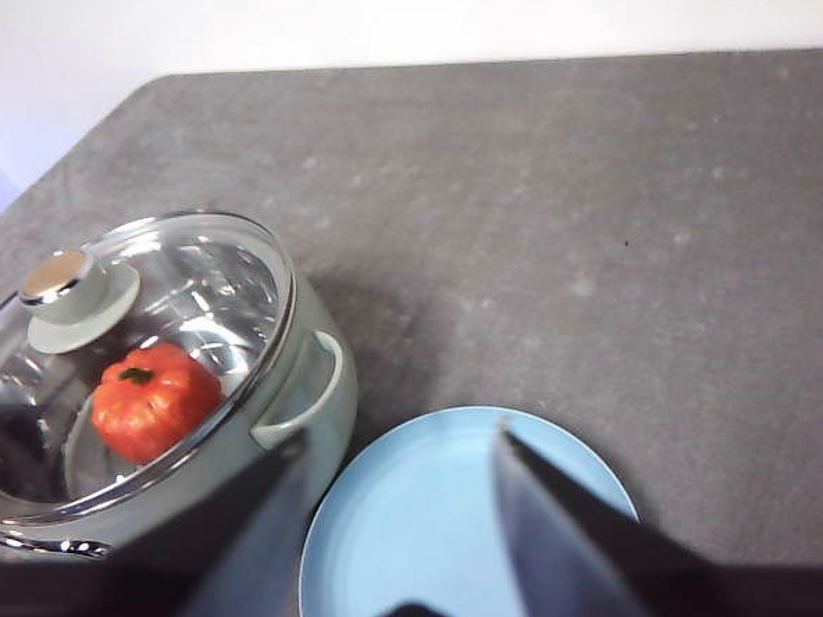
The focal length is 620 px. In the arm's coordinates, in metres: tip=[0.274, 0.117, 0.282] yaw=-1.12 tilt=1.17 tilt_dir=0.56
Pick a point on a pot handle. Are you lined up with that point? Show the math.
Pot handle: at (303, 392)
Where the gripper would land if lowered vertically: below the image
Error right in the image ≈ -0.095 m
Error up in the image ≈ 0.151 m
Image right, in the arm's axes = (cos(yaw), sin(yaw)) = (cos(-1.12), sin(-1.12)) = (0.436, -0.900)
Image up, in the arm's axes = (-sin(yaw), cos(yaw)) = (0.900, 0.436)
Move = error right × image right + error up × image up = -0.095 × (0.436, -0.900) + 0.151 × (0.900, 0.436) = (0.094, 0.151) m
New position = tip + move = (0.274, 0.117) + (0.094, 0.151) = (0.368, 0.268) m
Distance to move = √(0.094² + 0.151²) = 0.178 m
Lined up (within 0.02 m)? 0.178 ≥ 0.02, so no
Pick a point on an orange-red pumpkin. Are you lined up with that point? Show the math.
Orange-red pumpkin: at (152, 402)
Where the gripper would land if lowered vertically: below the image
Error right in the image ≈ -0.197 m
Error up in the image ≈ 0.164 m
Image right, in the arm's axes = (cos(yaw), sin(yaw)) = (cos(-1.12), sin(-1.12)) = (0.436, -0.900)
Image up, in the arm's axes = (-sin(yaw), cos(yaw)) = (0.900, 0.436)
Move = error right × image right + error up × image up = -0.197 × (0.436, -0.900) + 0.164 × (0.900, 0.436) = (0.062, 0.249) m
New position = tip + move = (0.274, 0.117) + (0.062, 0.249) = (0.336, 0.366) m
Distance to move = √(0.062² + 0.249²) = 0.257 m
Lined up (within 0.02 m)? 0.257 ≥ 0.02, so no
